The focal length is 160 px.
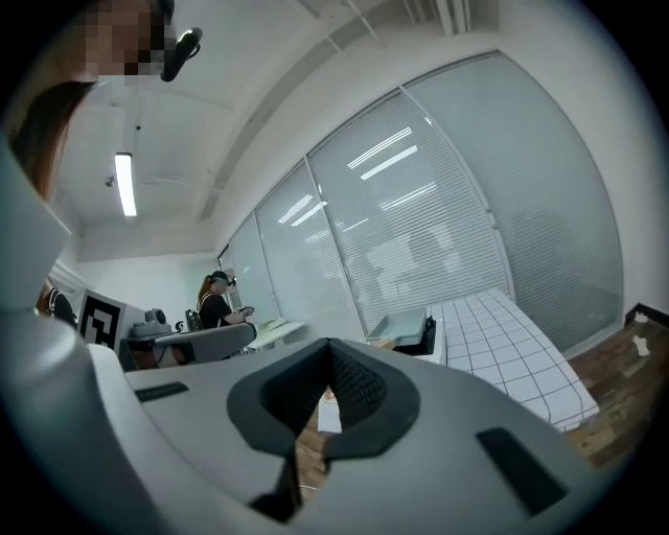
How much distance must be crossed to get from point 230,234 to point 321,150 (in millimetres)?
2236

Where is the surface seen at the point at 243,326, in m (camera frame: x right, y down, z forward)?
(-0.097, 0.067, 0.151)

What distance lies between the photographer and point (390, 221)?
1.036 meters

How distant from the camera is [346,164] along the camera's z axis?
1182 mm

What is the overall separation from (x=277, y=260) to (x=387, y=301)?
4.268 ft

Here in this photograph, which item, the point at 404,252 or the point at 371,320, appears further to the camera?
the point at 371,320

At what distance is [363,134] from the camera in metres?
1.057

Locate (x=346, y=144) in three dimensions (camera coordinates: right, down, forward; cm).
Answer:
(11.3, -101.9, 115.6)

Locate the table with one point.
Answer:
(507, 340)

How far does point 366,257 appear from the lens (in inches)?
46.24

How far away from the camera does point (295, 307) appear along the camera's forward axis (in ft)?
5.605

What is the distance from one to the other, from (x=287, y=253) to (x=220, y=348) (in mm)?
1615

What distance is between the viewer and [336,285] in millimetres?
1360

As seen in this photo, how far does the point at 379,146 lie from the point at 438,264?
3.091 ft

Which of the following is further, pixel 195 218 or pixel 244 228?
pixel 195 218

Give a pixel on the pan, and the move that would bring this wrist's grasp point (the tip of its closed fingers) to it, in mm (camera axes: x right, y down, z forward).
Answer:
[401,327], offset (254, 174, 414)

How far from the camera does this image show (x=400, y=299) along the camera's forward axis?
1042mm

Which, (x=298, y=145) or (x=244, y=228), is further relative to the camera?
(x=244, y=228)

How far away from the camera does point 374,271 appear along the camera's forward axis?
1.145 meters
